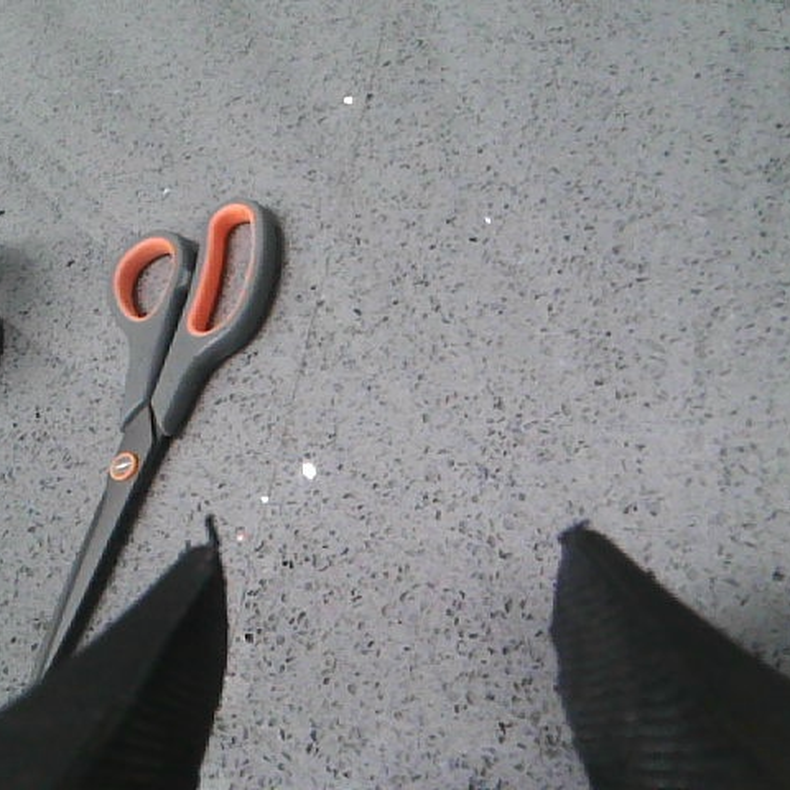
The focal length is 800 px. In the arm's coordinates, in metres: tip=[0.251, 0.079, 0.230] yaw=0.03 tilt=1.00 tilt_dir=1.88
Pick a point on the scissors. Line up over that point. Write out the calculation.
Scissors: pixel (178, 346)
Going straight down, the gripper lands at: (581, 725)
Error right in the picture ~ -0.127 m
Error up in the picture ~ 0.143 m
Picture right, in the arm's axes = (cos(yaw), sin(yaw)) = (cos(0.03), sin(0.03)) = (1.000, 0.030)
Picture up, in the arm's axes = (-sin(yaw), cos(yaw)) = (-0.030, 1.000)
Move = error right * picture right + error up * picture up = -0.127 * (1.000, 0.030) + 0.143 * (-0.030, 1.000) = (-0.131, 0.139) m
Goal = tip + move = (0.251, 0.079) + (-0.131, 0.139) = (0.120, 0.218) m
Distance to move = sqrt((-0.131)**2 + 0.139**2) = 0.191 m
Lined up before the move (within 0.02 m)? 0.191 >= 0.02, so no
